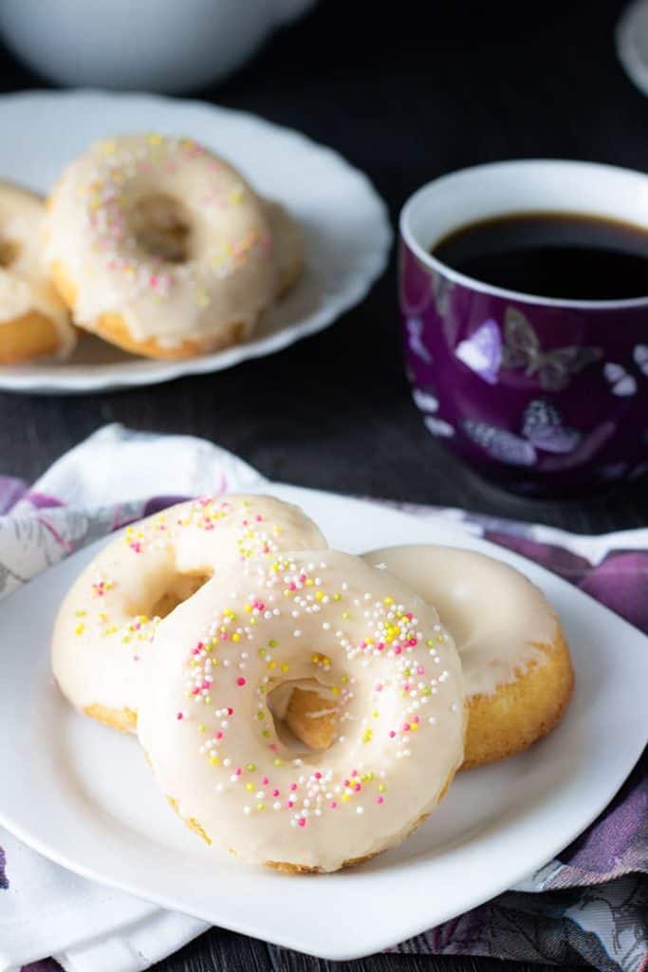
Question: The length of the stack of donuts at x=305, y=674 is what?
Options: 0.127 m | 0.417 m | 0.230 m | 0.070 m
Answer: 0.127 m

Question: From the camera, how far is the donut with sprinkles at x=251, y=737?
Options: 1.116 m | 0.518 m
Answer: 0.518 m

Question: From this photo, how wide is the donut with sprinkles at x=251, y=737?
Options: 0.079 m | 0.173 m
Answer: 0.079 m

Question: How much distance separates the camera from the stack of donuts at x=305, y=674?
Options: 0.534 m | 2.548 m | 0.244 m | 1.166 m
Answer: 0.534 m

